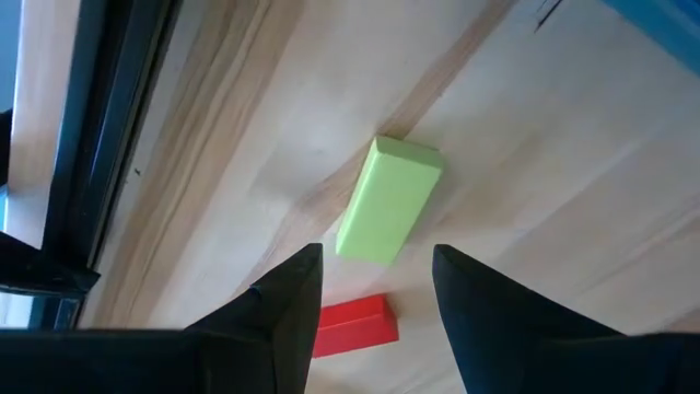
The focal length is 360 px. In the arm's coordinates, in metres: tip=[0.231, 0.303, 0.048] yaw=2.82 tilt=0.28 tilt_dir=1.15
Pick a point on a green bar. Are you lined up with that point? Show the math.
Green bar: pixel (387, 200)
Going straight down, the gripper lands at: (380, 181)
Gap right in the picture ≈ 0.003 m
Gap up in the picture ≈ -0.010 m
Picture right, in the arm's axes = (cos(yaw), sin(yaw)) = (cos(2.82), sin(2.82)) = (-0.949, 0.316)
Picture up, in the arm's axes = (-sin(yaw), cos(yaw)) = (-0.316, -0.949)
Move = gap right · picture right + gap up · picture up = 0.003 · (-0.949, 0.316) + (-0.010) · (-0.316, -0.949) = (0.000, 0.010) m
New position = tip + move = (0.231, 0.303) + (0.000, 0.010) = (0.231, 0.313) m
Distance to move = √(0.000² + 0.010²) = 0.010 m
Lined up (within 0.02 m)? 0.010 < 0.02, so yes
